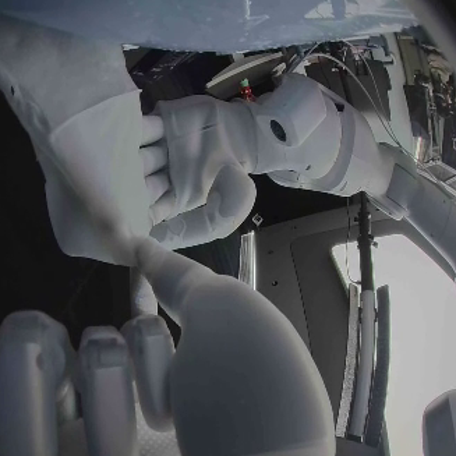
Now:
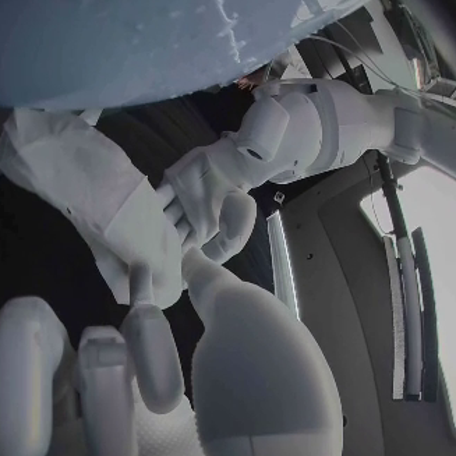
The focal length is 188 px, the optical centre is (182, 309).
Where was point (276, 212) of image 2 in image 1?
[251, 233]
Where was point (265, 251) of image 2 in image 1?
[234, 266]
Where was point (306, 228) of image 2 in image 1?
[276, 255]
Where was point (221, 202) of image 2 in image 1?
[215, 172]
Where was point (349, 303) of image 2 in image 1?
[304, 336]
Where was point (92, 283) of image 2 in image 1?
[54, 238]
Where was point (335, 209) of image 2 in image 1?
[307, 248]
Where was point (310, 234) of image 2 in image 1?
[279, 263]
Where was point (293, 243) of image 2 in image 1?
[261, 266]
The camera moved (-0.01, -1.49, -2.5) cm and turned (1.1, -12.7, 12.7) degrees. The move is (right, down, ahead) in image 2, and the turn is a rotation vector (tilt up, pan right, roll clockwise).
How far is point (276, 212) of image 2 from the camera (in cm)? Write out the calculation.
Match in image 1: (251, 233)
Lens distortion: too large to triangulate
Depth by eye ≈ 251.7 cm
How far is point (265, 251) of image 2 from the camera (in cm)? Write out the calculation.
Match in image 1: (234, 266)
Lens distortion: too large to triangulate
Depth by eye ≈ 196.8 cm
